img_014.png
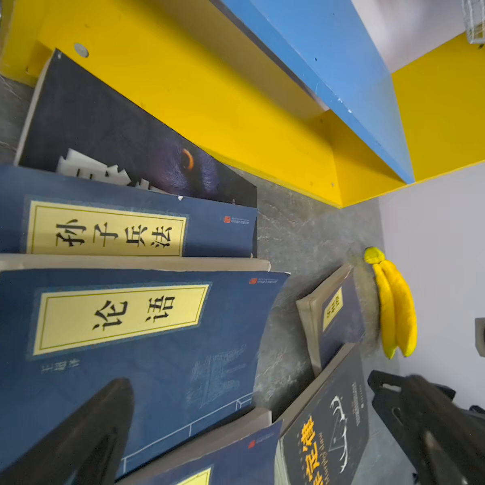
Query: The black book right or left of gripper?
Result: Right
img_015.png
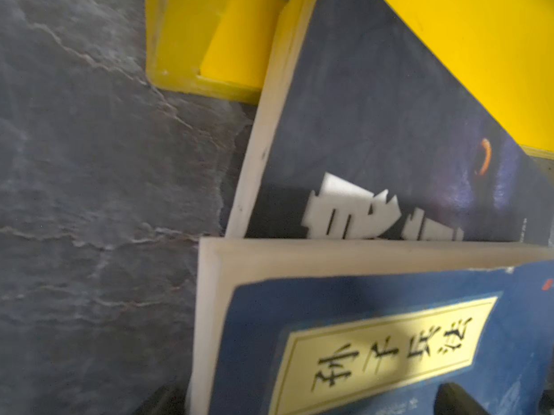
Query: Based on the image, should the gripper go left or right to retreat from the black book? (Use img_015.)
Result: Left
